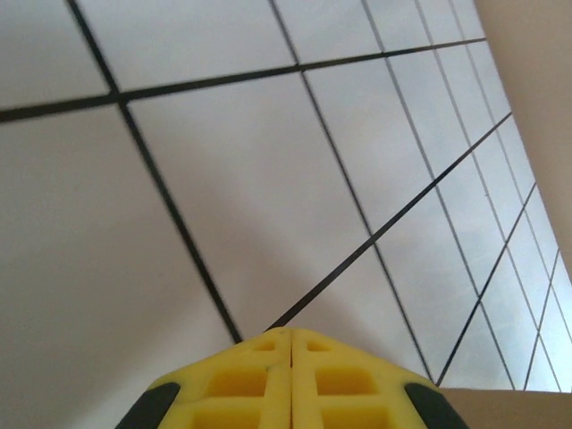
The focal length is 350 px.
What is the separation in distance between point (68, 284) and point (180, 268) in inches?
1.32

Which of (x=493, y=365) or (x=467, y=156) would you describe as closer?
(x=493, y=365)

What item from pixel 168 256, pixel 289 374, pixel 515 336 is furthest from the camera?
pixel 515 336

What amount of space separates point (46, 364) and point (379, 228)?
16.5 cm

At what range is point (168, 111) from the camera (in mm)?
129

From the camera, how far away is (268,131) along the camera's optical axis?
0.16 m

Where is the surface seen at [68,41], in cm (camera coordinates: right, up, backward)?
(-6.8, 5.5, -11.0)

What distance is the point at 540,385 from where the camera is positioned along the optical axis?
329mm

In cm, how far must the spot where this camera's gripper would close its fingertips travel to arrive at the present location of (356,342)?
8.9

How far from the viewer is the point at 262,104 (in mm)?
161

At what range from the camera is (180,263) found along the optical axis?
12.1cm

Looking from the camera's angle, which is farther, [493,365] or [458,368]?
[493,365]

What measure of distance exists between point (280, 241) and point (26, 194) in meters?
0.09

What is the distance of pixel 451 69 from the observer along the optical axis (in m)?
0.34

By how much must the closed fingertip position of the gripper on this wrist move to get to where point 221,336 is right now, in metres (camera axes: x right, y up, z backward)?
(-0.024, -0.008, -0.031)

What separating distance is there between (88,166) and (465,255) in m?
0.27

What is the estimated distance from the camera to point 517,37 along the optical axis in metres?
0.46

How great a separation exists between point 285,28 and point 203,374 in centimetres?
17.4

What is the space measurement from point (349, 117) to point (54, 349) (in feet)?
0.58

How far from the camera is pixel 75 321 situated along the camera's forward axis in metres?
0.10

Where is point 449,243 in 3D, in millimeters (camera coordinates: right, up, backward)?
(122, -20, -260)

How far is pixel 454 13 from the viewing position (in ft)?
1.25

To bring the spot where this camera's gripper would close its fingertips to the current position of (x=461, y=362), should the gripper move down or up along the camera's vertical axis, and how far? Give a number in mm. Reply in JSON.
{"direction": "down", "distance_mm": 65}

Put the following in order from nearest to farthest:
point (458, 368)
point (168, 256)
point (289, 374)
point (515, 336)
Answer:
point (289, 374) → point (168, 256) → point (458, 368) → point (515, 336)

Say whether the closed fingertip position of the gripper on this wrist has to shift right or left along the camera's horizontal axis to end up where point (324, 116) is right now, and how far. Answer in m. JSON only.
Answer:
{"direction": "right", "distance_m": 0.020}

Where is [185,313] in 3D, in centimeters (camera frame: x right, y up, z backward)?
(-3.3, -3.2, -11.8)

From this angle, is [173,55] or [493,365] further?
[493,365]
